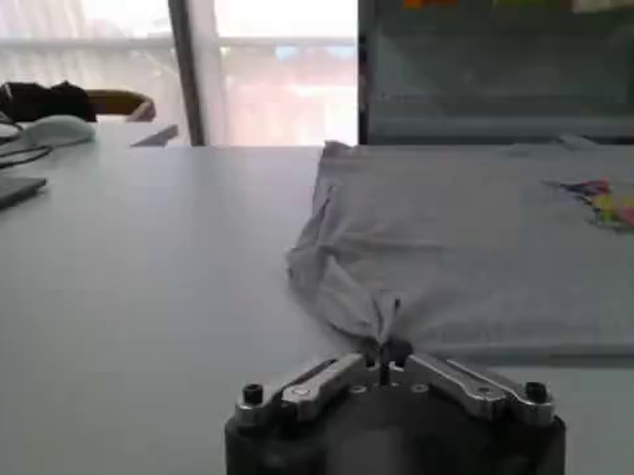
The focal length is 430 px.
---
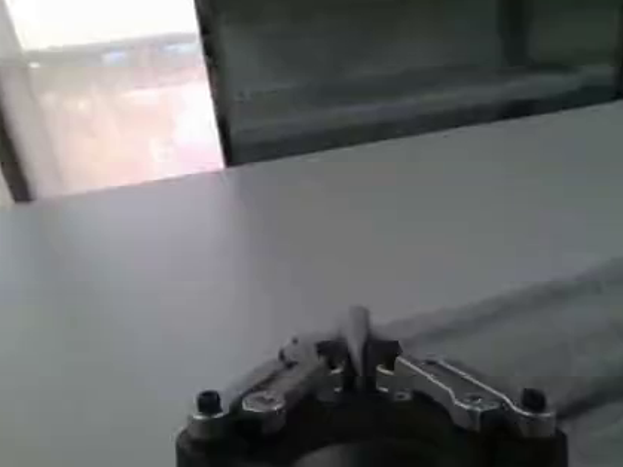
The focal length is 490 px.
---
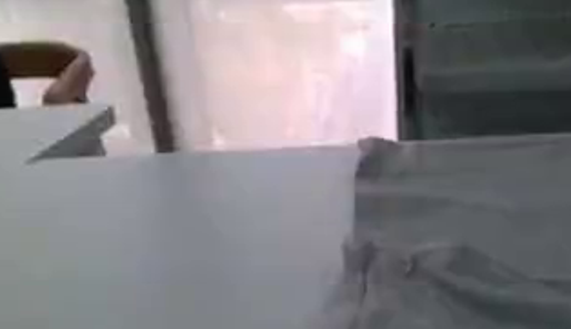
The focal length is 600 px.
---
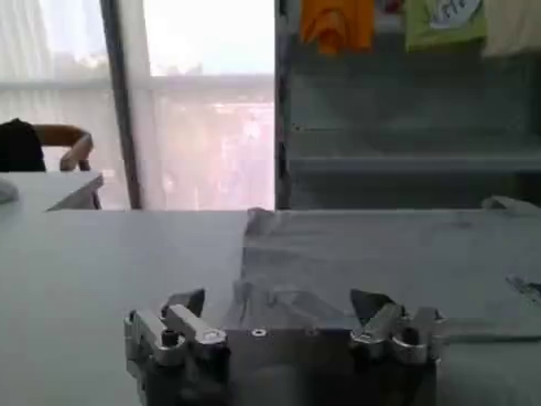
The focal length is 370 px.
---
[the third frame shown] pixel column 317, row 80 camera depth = 1662 mm
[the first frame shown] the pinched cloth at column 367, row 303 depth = 256 mm
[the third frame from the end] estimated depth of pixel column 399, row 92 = 1241 mm
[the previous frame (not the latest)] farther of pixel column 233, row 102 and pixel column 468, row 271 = pixel column 233, row 102
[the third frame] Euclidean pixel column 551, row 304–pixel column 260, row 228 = 182 mm
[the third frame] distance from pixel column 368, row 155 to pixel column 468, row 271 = 179 mm
